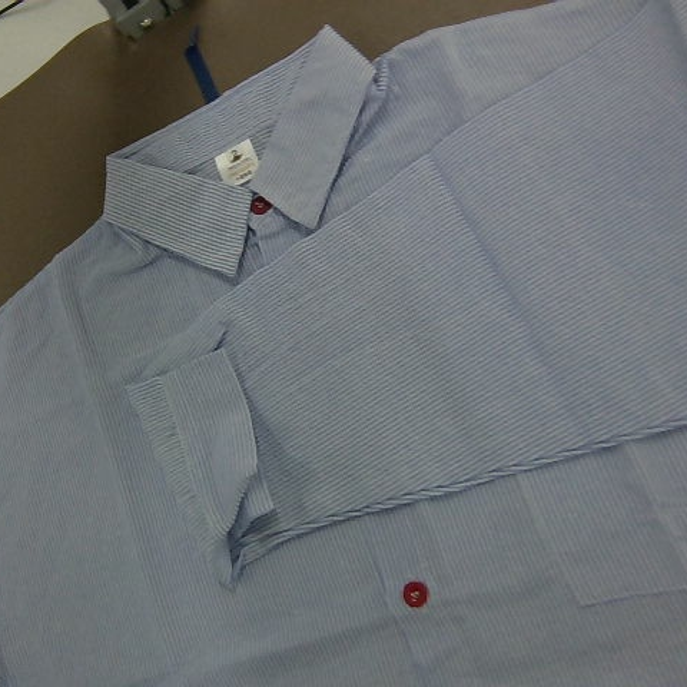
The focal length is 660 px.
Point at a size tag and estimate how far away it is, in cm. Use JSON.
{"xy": [238, 163], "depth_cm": 41.1}
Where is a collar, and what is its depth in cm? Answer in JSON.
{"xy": [308, 96], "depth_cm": 39.5}
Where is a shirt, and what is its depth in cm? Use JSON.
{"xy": [19, 525], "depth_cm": 42.1}
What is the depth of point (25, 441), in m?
0.430
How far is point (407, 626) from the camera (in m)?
0.339
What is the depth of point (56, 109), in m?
0.463
